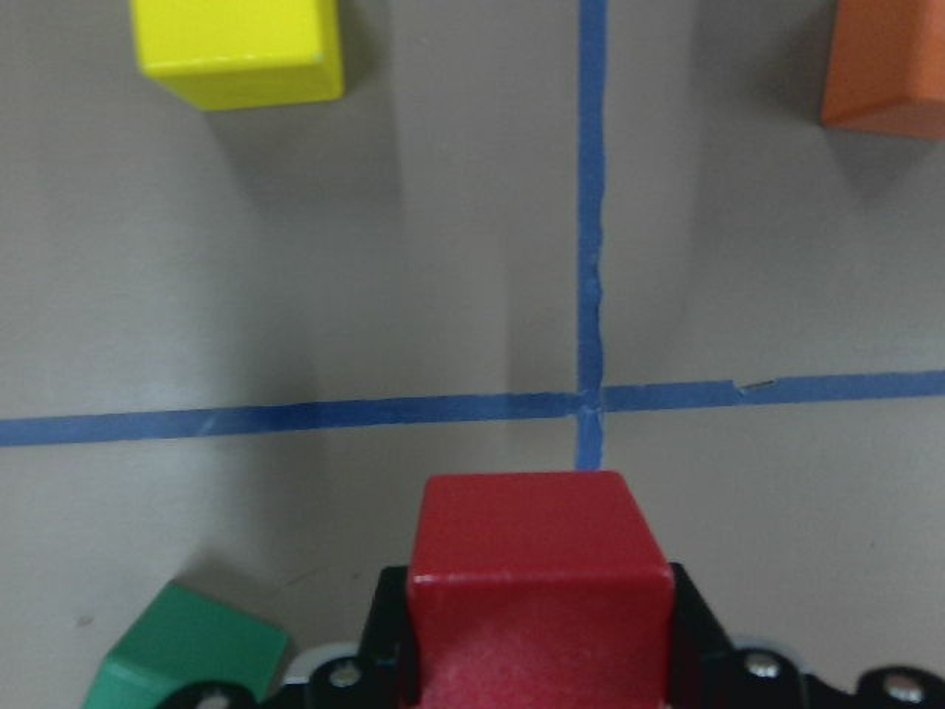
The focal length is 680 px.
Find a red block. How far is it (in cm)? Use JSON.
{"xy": [539, 594], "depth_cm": 12.7}
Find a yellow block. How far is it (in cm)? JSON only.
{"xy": [225, 55], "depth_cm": 18.4}
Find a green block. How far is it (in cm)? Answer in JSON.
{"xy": [188, 638], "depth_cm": 22.8}
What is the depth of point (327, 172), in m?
0.237
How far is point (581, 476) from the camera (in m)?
0.166
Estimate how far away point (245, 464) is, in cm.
25.0
